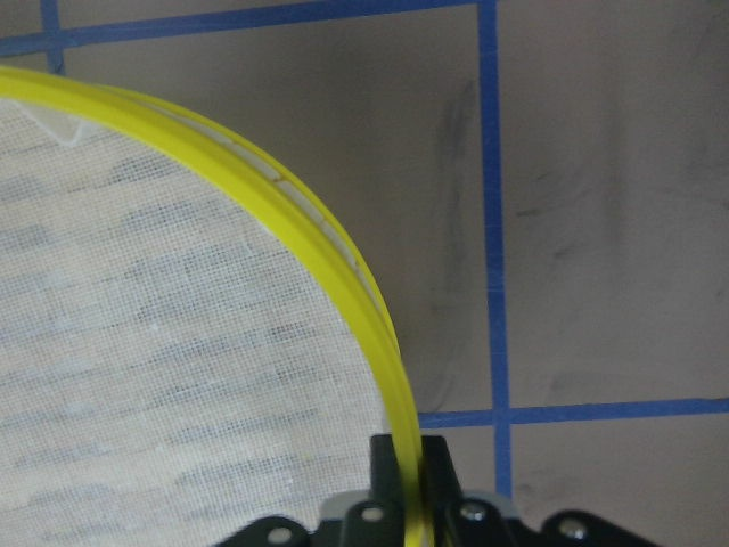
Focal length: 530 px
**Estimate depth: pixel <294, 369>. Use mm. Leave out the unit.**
154

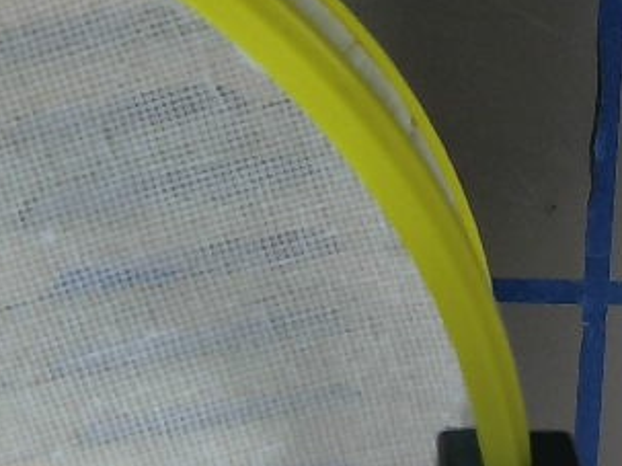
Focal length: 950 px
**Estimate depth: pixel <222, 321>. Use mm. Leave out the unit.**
168

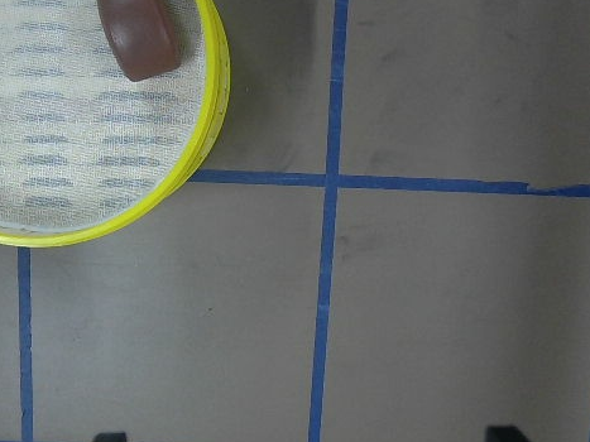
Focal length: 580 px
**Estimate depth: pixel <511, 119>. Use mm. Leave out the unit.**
459

